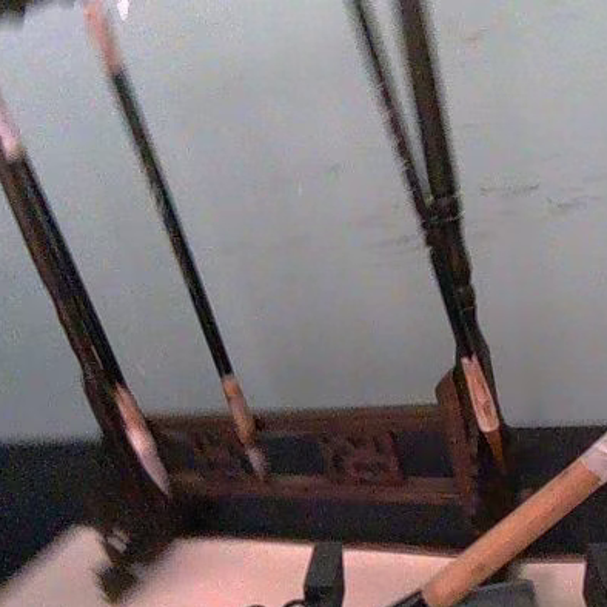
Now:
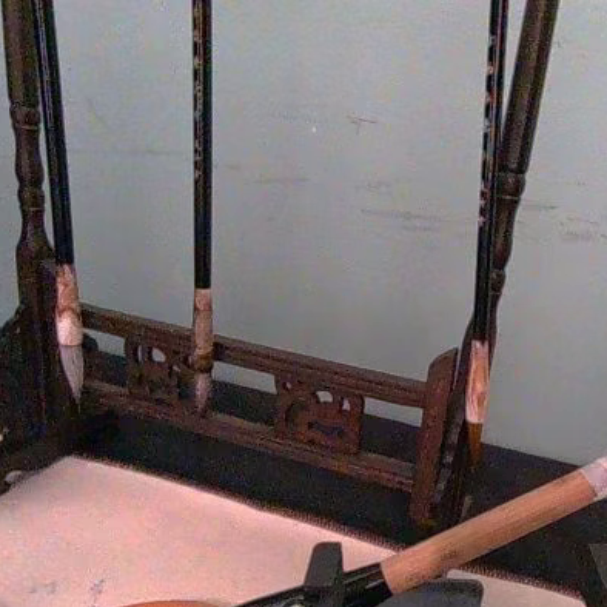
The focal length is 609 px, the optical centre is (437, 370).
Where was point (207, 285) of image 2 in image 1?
[229, 371]
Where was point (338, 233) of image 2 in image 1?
[350, 273]
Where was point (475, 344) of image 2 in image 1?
[463, 361]
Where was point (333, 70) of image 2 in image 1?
[296, 130]
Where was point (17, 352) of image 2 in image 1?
[112, 466]
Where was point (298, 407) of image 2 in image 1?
[341, 454]
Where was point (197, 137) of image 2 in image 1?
[178, 250]
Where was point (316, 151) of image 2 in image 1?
[307, 207]
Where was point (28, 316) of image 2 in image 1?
[107, 436]
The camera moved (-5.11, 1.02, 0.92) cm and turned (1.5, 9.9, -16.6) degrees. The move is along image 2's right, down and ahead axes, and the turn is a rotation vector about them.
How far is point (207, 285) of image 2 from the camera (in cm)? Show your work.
Same point in image 1: (229, 371)
Lens distortion: small
Without the rotation = (229, 371) rotated by (-1.5, -9.9, 16.6) degrees = (112, 307)
Parallax in x = 112 - 207 = -95 px
Pixels from centre = 112 - 437 = -325 px
Depth = (focal length * move right - pixels from centre * move ahead) / parallax = (609 * (-5.11) - (-325) * 0.92) / (-95) = (-3111.99 - (-299)) / (-95) = -2812.99 / (-95) = 29.6 cm
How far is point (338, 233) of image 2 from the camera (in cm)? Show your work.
Same point in image 1: (350, 273)
Lens distortion: small
Without the rotation = (350, 273) rotated by (-1.5, -9.9, 16.6) degrees = (272, 249)
Parallax in x = 272 - 338 = -66 px
Pixels from centre = 272 - 437 = -165 px
Depth = (focal length * move right - pixels from centre * move ahead) / parallax = (609 * (-5.11) - (-165) * 0.92) / (-66) = (-3111.99 - (-151.8)) / (-66) = -2960.19 / (-66) = 44.9 cm
